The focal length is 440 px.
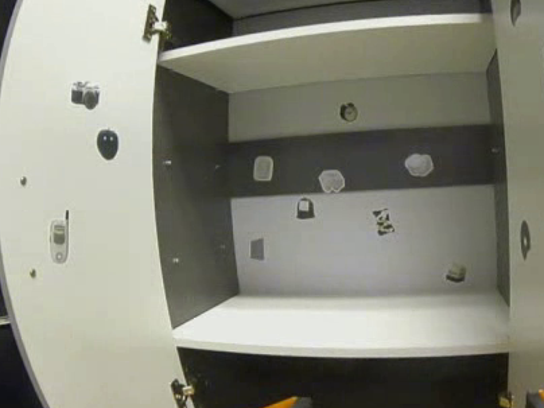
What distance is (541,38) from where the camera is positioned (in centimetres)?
24.6

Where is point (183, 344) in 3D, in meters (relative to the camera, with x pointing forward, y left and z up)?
(0.606, 0.142, -0.228)

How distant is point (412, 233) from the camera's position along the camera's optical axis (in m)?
0.732

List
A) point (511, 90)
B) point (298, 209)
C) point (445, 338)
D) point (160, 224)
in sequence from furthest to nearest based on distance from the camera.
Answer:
point (298, 209) > point (160, 224) > point (445, 338) > point (511, 90)

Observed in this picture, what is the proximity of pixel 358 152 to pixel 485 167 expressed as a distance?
22.9 cm

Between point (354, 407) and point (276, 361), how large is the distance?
0.227m

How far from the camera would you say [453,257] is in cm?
70.7

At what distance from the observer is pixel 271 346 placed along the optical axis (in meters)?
0.541

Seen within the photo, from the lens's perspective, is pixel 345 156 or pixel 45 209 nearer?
pixel 45 209

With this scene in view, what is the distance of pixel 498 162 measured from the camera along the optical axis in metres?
0.607

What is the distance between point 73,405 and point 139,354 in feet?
0.470

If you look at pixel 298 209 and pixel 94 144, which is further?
pixel 298 209

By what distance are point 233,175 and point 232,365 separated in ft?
1.344

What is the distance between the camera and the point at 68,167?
1.497ft

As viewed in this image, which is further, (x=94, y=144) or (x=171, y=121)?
(x=171, y=121)

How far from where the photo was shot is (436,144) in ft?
2.327

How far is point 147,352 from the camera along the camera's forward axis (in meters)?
0.552

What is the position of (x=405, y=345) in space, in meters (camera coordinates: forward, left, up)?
(0.489, -0.157, -0.200)

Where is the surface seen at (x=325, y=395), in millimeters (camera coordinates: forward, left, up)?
(731, -76, -401)

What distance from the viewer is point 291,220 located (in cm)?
81.2

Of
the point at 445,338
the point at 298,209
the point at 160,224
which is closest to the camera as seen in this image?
the point at 445,338

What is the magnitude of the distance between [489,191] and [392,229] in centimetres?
19.0

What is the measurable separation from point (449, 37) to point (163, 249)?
535 millimetres
